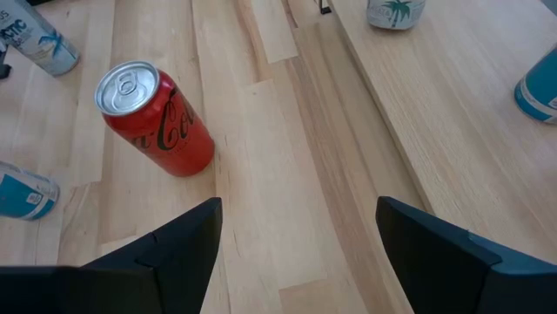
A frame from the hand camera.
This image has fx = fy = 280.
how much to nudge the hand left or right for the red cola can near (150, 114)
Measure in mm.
left: 109
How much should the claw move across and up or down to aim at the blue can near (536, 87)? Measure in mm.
right: 199, up: 30
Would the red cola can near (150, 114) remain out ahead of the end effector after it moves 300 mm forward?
no
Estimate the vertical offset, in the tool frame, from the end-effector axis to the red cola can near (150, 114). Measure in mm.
up: 10
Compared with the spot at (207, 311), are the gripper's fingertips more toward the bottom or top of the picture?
top
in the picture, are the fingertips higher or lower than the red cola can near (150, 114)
lower
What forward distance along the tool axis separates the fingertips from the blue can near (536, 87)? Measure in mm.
136
